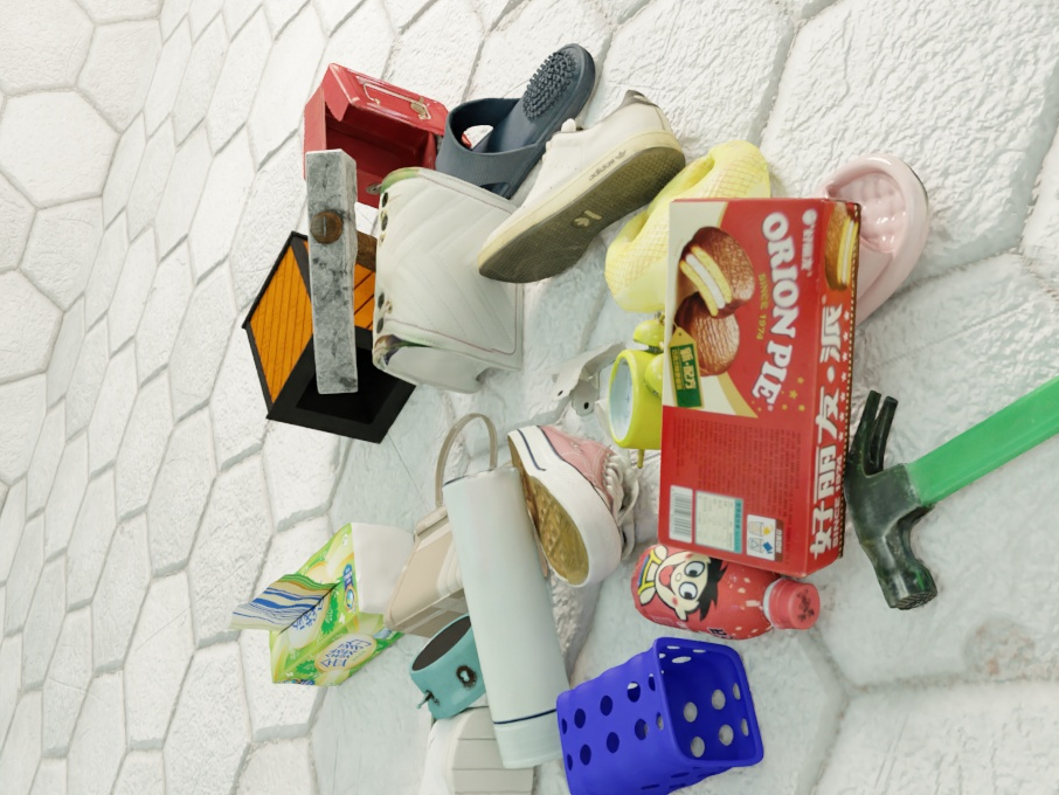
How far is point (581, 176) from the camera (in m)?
0.929
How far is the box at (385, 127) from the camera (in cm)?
123.5
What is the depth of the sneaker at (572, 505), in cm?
85.5
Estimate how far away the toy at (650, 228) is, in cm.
85.3
